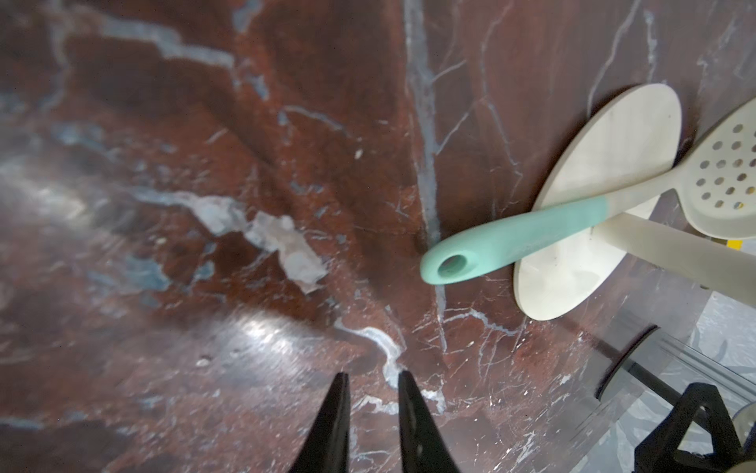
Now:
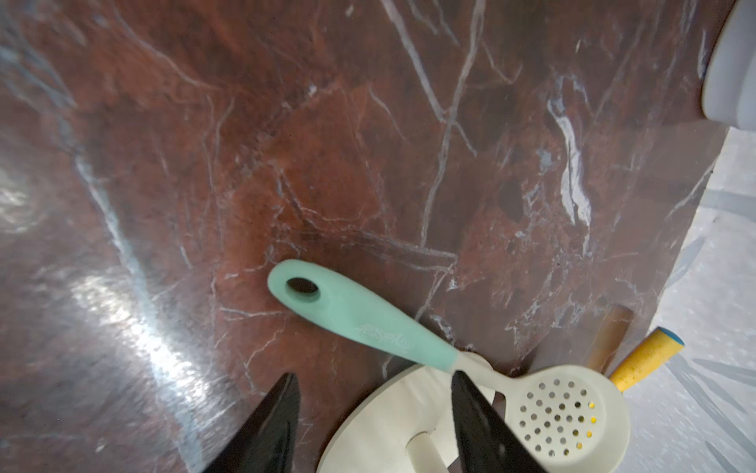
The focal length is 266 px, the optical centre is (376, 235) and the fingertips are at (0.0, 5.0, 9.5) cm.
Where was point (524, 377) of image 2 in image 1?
[692, 152]
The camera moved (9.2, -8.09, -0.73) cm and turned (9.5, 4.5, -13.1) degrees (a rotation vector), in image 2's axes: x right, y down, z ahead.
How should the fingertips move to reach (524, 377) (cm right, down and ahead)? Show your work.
In image 1: (692, 152)
Lens distortion: small
Corrected for the turn = (692, 152) rotated by (-9.5, -4.5, 13.1) degrees = (647, 266)
Shift in x = 647 - 524 = 123 px
Pixels from centre = 647 - 376 = 271 px
Depth = (focal length × move right - pixels from centre × move ahead) / shift = (266 × 9.2 - 271 × (-0.73)) / 123 = (2447.2 - (-197.83)) / 123 = 2645.03 / 123 = 21.5 cm
Right of the camera ≈ 12.0 cm
Down from the camera ≈ 10.8 cm
Offset = (right, down, depth) - fingertips = (12.0, 10.8, 21.5) - (0.0, 5.0, 9.5) = (12.0, 5.8, 12.0) cm
If I closed now, would that point be between the fingertips? no
